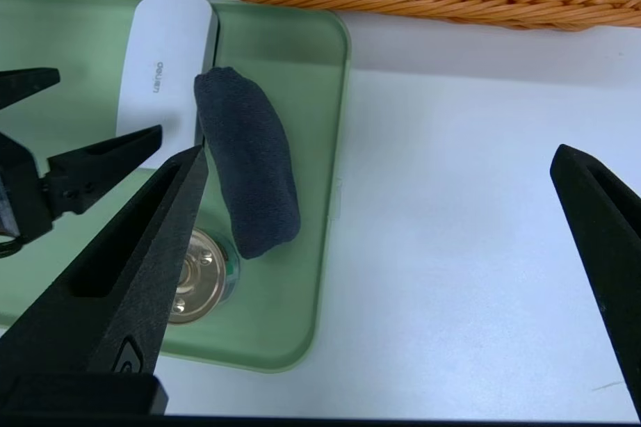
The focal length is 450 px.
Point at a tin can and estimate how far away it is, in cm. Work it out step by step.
Location: (210, 271)
Edges: (195, 321), (219, 242)
Apparent span = sqrt((219 - 195)**2 + (321 - 242)**2) = 83 px
Real span ~ 5.4 cm
Depth = focal length * real span / apparent span = 450 * 5.4 / 83 = 29.3 cm
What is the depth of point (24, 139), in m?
0.36
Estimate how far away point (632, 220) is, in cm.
9.1
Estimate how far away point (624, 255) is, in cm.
8.4
